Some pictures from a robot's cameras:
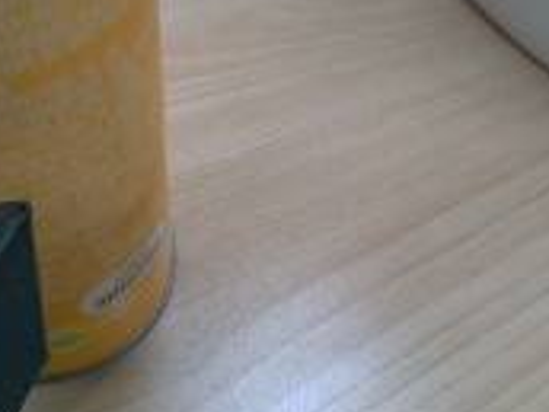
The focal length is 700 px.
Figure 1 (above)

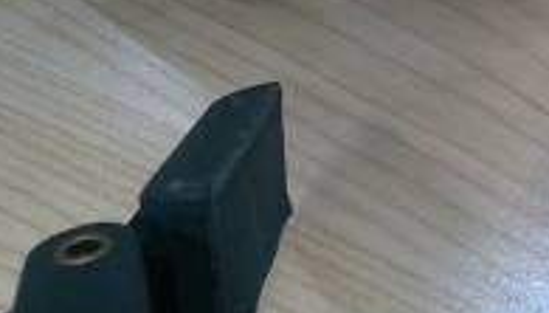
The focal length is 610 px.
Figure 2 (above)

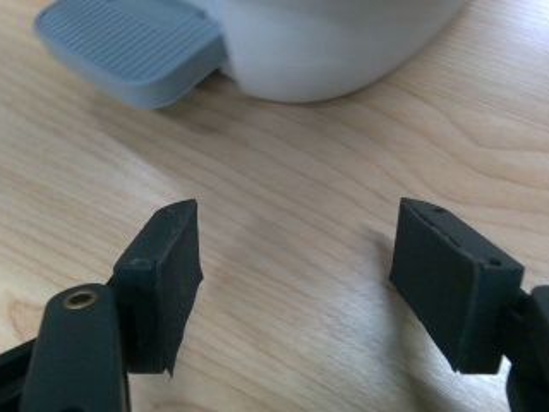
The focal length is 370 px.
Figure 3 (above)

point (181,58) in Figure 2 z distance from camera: 0.135 metres
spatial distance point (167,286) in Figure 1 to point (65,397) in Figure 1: 0.037 metres
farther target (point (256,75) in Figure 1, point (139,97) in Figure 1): point (256,75) in Figure 1
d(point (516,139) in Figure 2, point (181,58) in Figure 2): 0.071 metres
